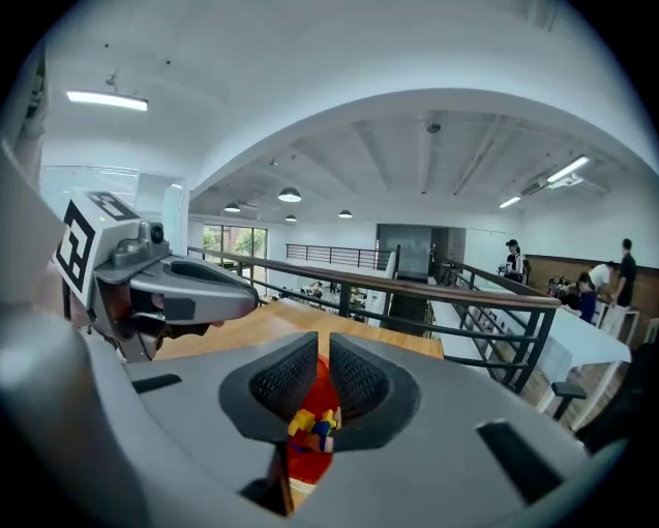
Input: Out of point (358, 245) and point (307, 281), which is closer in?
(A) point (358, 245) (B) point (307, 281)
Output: A
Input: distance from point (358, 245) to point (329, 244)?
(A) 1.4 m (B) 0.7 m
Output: A
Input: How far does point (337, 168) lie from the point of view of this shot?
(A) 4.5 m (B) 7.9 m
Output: A
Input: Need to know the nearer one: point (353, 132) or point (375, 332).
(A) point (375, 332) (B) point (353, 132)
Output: A
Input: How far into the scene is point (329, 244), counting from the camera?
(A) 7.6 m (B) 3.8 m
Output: A
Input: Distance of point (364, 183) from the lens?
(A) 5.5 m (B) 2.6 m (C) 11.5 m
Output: A
